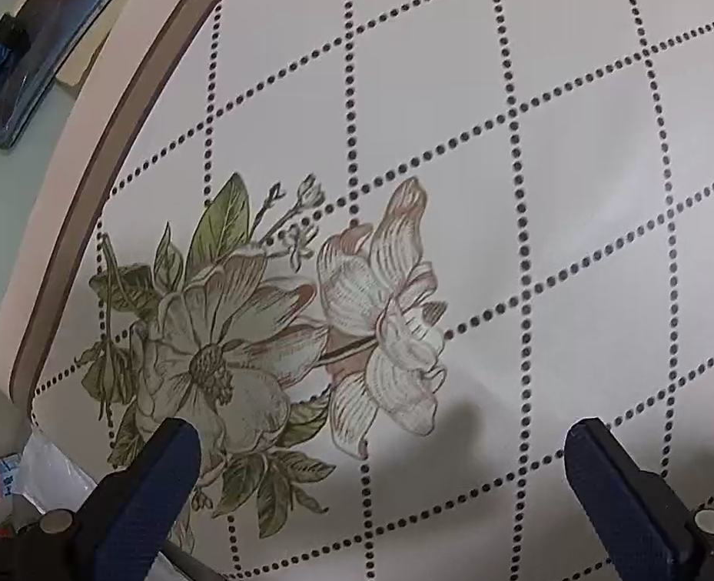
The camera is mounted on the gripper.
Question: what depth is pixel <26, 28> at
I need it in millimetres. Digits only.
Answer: 185

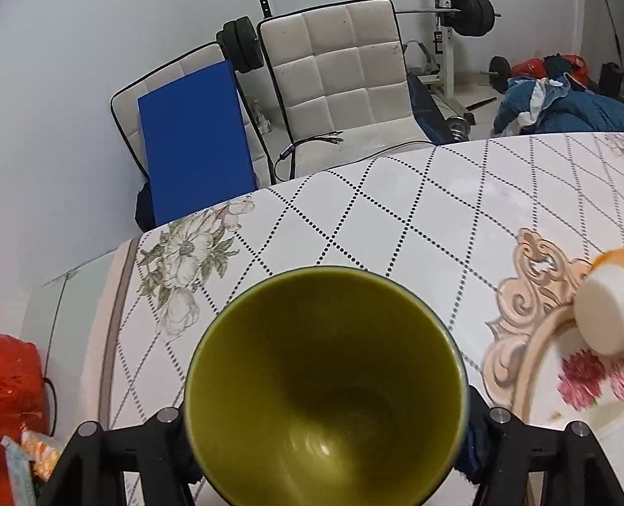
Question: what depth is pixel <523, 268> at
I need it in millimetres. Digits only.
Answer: 194

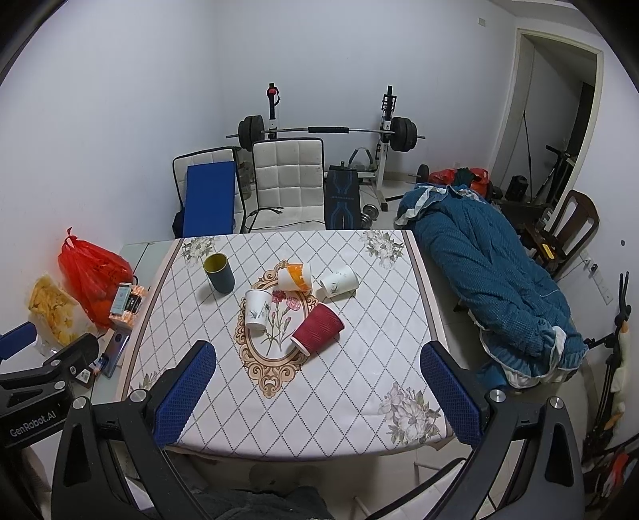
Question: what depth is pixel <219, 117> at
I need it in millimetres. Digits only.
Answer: 1704

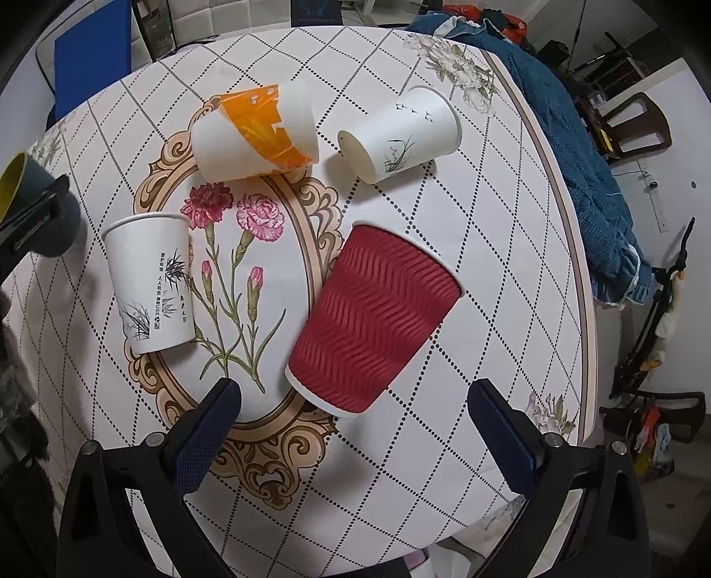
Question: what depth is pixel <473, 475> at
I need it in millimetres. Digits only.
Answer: 230

